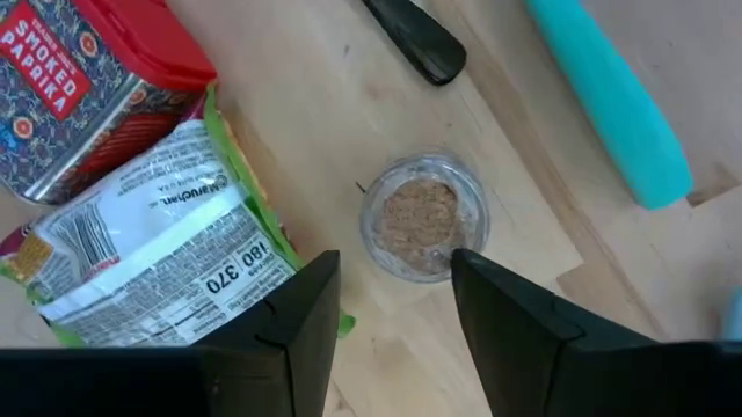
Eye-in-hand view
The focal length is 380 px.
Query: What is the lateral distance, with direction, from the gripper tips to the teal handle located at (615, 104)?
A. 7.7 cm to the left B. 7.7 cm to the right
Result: B
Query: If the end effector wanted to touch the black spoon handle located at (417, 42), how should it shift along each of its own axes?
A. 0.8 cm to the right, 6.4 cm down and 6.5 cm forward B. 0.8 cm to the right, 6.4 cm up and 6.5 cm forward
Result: B
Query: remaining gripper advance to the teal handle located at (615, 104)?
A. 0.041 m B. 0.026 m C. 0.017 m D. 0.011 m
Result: A
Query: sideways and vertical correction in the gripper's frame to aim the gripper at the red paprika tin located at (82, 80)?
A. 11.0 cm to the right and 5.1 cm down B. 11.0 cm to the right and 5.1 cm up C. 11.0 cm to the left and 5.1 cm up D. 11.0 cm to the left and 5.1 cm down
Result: C
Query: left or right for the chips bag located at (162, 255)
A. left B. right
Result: A
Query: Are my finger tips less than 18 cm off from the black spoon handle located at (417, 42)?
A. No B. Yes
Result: B
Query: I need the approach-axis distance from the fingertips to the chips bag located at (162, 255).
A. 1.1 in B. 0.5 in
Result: A
